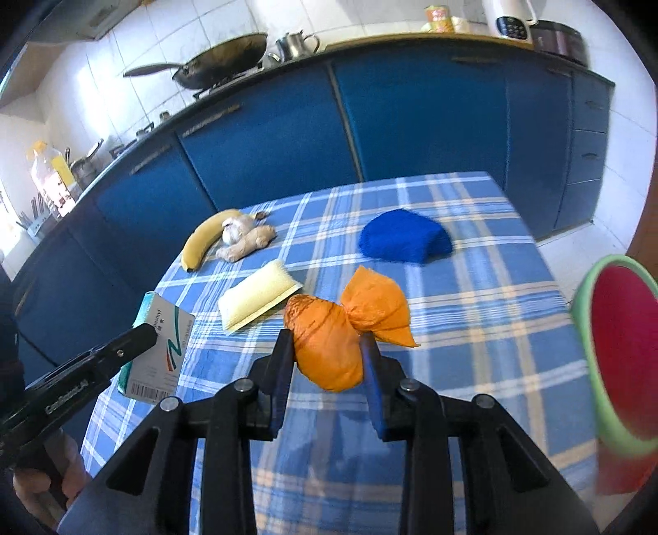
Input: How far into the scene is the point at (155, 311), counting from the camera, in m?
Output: ~0.166 m
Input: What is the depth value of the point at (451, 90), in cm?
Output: ~43.8 cm
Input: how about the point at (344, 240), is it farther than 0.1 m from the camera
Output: yes
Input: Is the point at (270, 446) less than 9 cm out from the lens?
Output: no
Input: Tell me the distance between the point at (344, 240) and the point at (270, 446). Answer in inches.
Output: ~9.0 in
